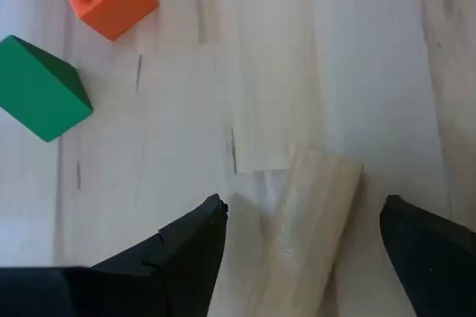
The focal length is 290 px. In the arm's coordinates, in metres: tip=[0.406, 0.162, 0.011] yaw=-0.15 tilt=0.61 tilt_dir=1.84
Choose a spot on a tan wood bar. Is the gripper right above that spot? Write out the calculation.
Tan wood bar: pixel (310, 231)
Where the gripper would land: (302, 211)
Gap right in the picture ≈ 0.005 m
Gap up in the picture ≈ -0.007 m
Picture right, in the arm's axes = (cos(yaw), sin(yaw)) = (cos(-0.15), sin(-0.15)) = (0.989, -0.149)
Picture up, in the arm's axes = (-sin(yaw), cos(yaw)) = (0.149, 0.989)
Move = gap right × picture right + gap up × picture up = 0.005 × (0.989, -0.149) + (-0.007) × (0.149, 0.989) = (0.004, -0.008) m
New position = tip + move = (0.406, 0.162) + (0.004, -0.008) = (0.410, 0.154) m
Length of the move = √(0.004² + (-0.008)²) = 0.009 m
Lined up (within 0.02 m)? 0.009 < 0.02, so yes
